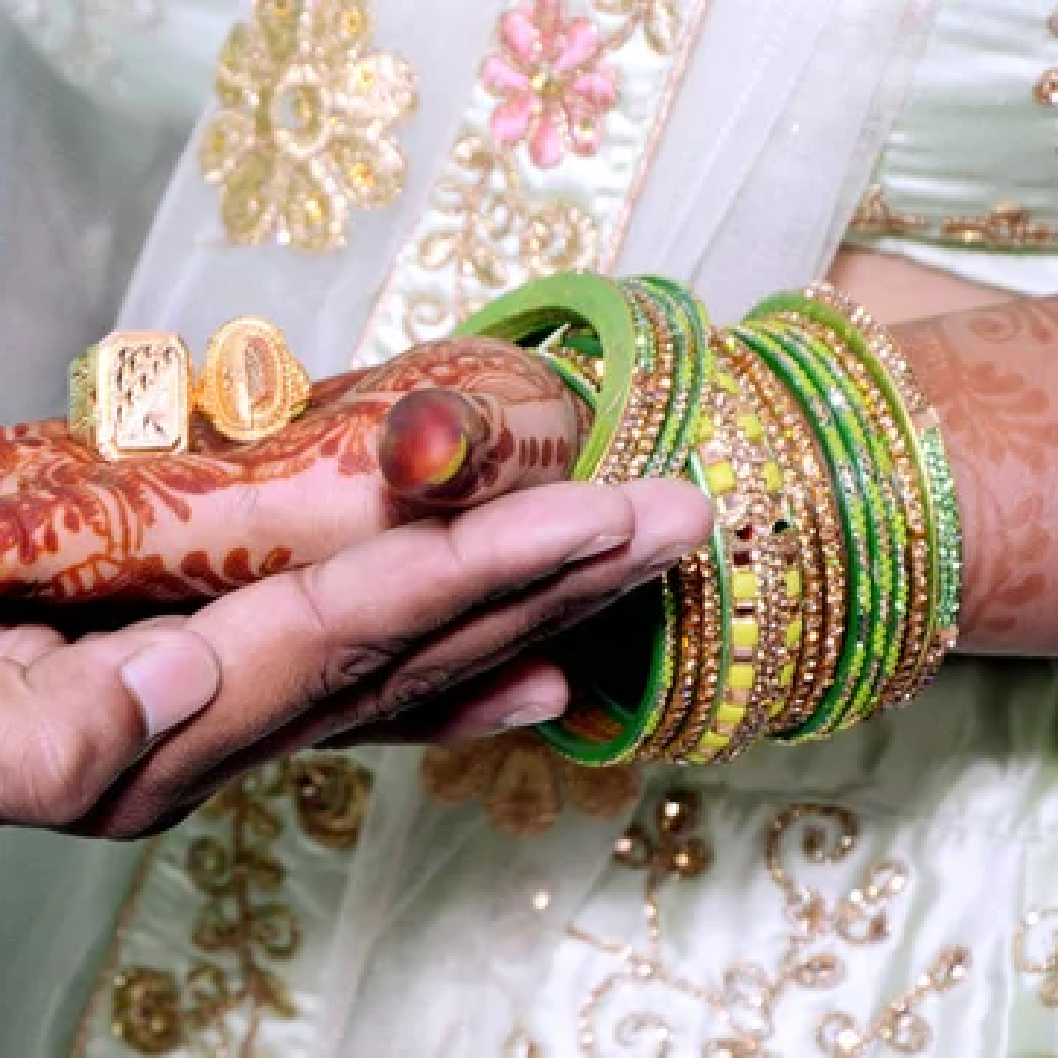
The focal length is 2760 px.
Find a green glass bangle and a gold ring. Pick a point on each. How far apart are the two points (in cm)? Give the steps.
Green glass bangle: at (890, 496), depth ≈ 48.0 cm
Gold ring: at (132, 394), depth ≈ 48.6 cm
Gap across the image ≈ 13.3 cm
Depth gap = 48.6 - 48.0 = 0.6 cm
Total distance = √(gap across the image² + depth gap²) = √(13.3² + 0.6²) = 13.3 cm
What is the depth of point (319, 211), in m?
0.574
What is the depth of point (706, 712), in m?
0.482
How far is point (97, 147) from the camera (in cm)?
62.7
